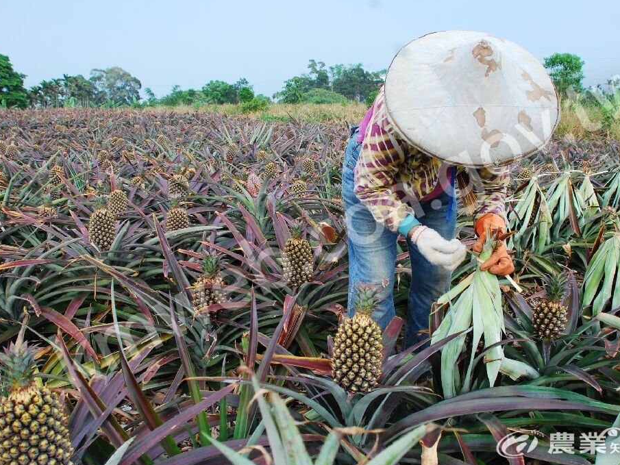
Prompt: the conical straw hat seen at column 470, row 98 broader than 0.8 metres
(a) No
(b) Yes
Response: (a)

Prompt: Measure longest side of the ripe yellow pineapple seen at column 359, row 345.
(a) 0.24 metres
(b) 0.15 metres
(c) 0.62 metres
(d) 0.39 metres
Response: (a)

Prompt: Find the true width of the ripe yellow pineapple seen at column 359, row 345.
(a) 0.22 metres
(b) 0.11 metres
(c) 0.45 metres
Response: (b)

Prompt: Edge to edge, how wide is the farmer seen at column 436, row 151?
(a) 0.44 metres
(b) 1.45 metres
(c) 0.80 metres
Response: (a)

